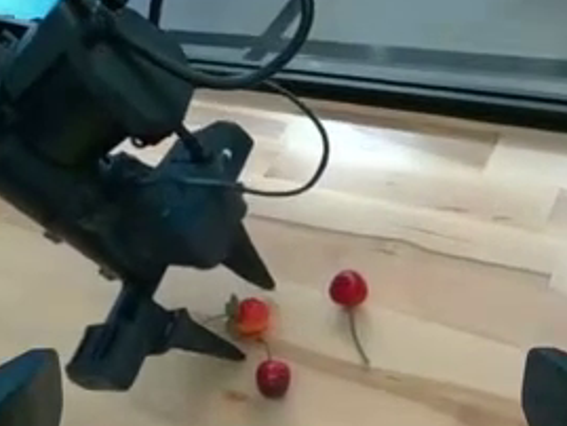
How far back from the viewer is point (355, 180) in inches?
21.11

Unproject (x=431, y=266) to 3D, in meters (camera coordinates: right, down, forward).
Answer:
(0.098, 0.036, 0.463)

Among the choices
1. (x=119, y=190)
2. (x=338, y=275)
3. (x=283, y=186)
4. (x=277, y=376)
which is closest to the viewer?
(x=119, y=190)

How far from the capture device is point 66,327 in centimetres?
50.4

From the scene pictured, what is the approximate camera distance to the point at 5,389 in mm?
85

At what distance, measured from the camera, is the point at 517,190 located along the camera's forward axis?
1.608ft

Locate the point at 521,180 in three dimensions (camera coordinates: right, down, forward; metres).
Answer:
(0.167, -0.022, 0.495)

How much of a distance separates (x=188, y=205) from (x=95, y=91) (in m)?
0.07

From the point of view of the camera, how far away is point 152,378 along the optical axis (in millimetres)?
455

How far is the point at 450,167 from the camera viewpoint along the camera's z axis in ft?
1.71

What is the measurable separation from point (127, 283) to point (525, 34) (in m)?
1.90

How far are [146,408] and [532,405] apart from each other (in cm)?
37.0

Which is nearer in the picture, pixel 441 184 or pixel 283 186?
pixel 441 184

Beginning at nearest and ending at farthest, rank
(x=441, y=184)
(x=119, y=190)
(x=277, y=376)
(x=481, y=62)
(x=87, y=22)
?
1. (x=87, y=22)
2. (x=119, y=190)
3. (x=277, y=376)
4. (x=441, y=184)
5. (x=481, y=62)

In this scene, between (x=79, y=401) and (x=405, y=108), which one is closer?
(x=79, y=401)

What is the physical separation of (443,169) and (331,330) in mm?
156

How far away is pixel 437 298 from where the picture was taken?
1.458ft

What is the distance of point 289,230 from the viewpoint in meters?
0.52

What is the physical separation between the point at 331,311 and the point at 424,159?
0.15 metres

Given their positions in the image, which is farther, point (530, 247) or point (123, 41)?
point (530, 247)

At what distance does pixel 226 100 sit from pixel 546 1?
1.77m

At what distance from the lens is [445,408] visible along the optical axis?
39.3 cm

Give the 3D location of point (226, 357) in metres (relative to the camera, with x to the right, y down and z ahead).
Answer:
(-0.037, 0.093, 0.438)
